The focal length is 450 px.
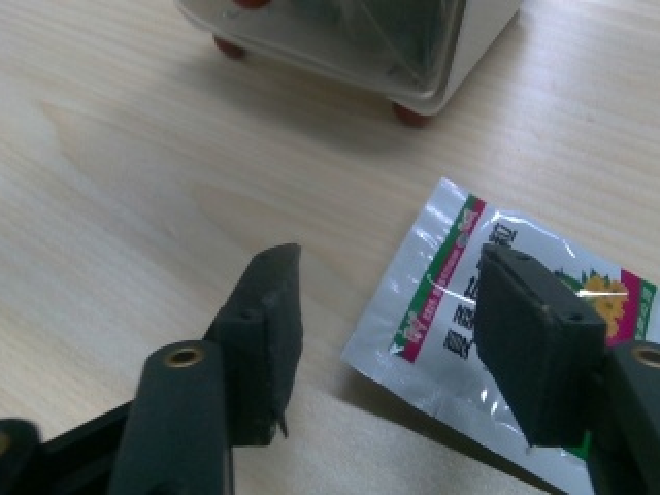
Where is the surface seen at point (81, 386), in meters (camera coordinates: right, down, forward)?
(-0.065, 0.037, 0.120)

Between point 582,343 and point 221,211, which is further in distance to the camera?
point 221,211

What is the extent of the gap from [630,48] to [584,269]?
0.16 metres

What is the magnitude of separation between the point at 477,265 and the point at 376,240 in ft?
0.11

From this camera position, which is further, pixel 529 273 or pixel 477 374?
pixel 477 374

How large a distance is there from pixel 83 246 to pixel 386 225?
0.10 m

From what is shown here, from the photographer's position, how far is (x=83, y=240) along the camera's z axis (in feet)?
0.48

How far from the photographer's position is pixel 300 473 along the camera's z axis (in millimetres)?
107

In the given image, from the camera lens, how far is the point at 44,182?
16.3cm

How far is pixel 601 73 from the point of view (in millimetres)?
203

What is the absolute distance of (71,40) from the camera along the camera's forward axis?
8.59 inches

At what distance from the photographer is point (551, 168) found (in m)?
0.17

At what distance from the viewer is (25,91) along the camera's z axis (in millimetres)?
194

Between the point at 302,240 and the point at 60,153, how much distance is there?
0.331 ft

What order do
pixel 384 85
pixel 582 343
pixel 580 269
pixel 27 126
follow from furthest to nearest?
1. pixel 27 126
2. pixel 384 85
3. pixel 580 269
4. pixel 582 343

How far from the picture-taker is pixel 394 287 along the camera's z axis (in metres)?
0.12

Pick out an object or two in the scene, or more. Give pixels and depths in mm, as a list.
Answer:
- foil packet [448,300]: 121 mm

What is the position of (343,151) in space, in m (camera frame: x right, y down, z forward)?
(0.005, -0.037, 0.171)
